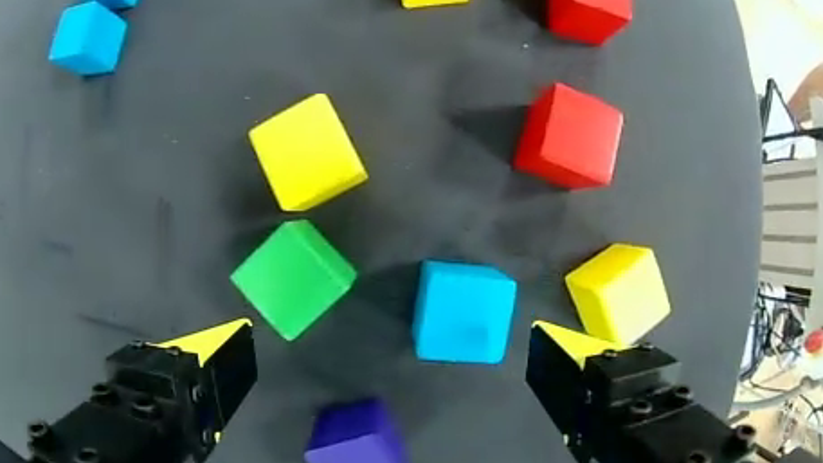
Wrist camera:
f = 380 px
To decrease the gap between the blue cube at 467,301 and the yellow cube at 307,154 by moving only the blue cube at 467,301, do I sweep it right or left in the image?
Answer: left
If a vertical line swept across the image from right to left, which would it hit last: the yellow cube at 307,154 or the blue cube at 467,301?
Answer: the yellow cube
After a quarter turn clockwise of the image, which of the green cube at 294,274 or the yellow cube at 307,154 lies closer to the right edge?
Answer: the yellow cube
